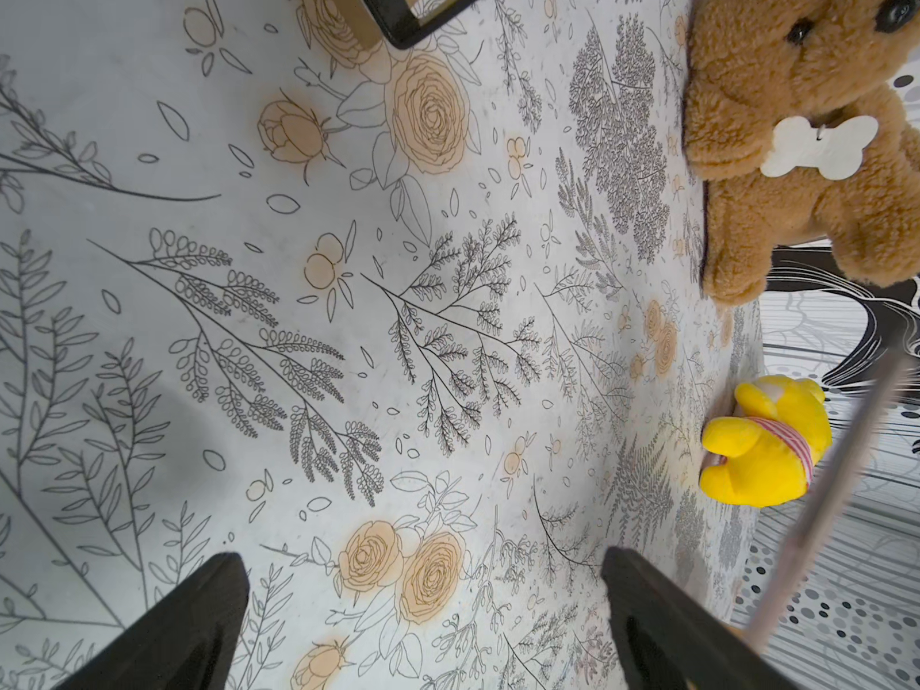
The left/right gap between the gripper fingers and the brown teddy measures 22.6 cm to the right.
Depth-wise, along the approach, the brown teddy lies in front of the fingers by 22.6 cm.
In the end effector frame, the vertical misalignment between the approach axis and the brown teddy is 12.9 cm up.
